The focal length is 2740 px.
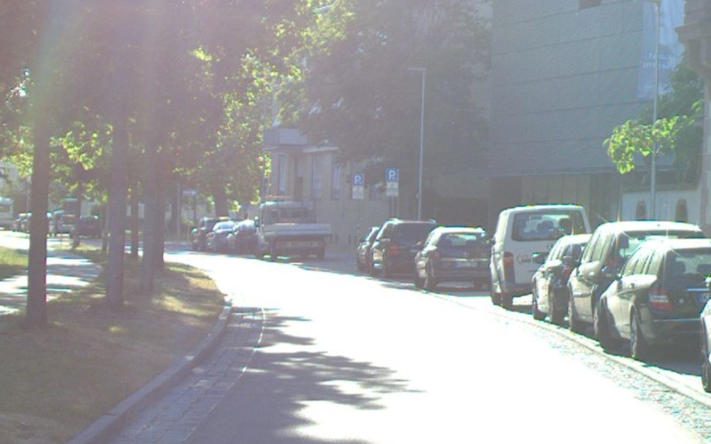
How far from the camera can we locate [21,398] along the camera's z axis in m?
20.8

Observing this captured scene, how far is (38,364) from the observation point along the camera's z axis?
2516cm

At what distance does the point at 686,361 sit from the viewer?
31441 mm

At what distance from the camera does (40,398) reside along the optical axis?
821 inches

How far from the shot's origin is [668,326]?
32.1 m

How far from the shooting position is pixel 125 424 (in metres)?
19.6

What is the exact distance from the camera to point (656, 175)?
75.0 m
